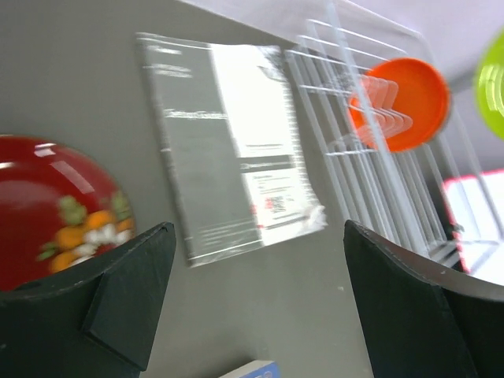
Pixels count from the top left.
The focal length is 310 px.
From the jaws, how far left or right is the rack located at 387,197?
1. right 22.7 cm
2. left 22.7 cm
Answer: 1. right 22.7 cm
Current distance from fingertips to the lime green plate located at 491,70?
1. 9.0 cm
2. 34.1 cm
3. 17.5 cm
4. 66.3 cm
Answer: 2. 34.1 cm
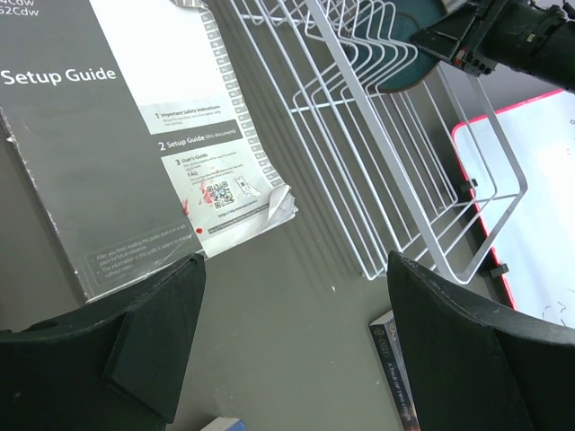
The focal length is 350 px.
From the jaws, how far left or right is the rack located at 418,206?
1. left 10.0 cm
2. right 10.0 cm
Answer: 2. right 10.0 cm
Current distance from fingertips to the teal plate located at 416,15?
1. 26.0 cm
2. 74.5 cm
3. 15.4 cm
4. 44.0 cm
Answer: 4. 44.0 cm
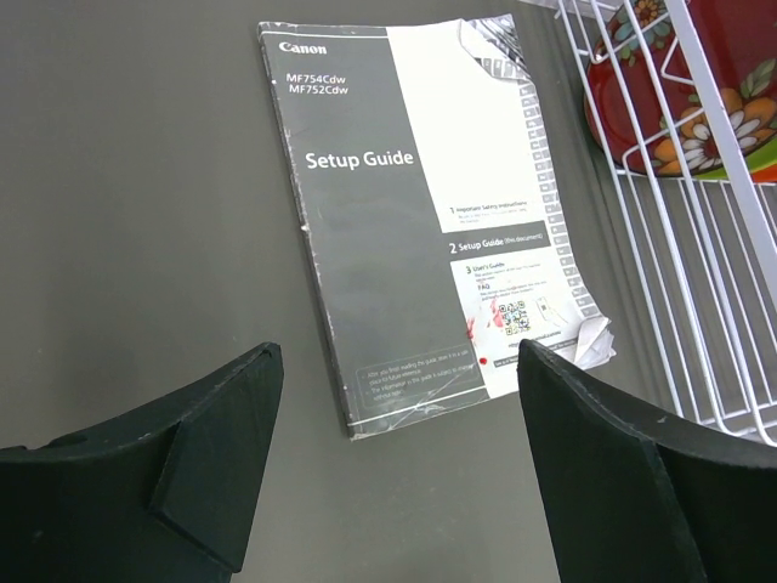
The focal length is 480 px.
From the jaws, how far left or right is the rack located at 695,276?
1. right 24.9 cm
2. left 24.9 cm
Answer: 1. right 24.9 cm
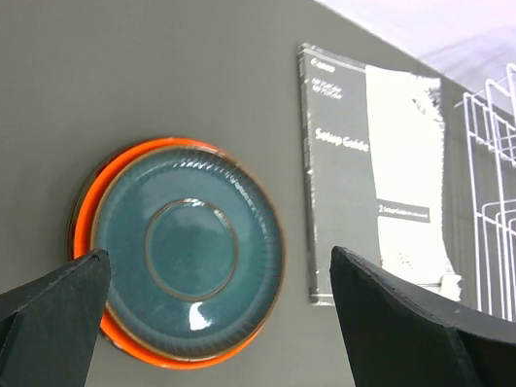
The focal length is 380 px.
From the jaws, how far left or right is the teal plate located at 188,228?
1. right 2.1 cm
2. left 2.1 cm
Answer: 2. left 2.1 cm
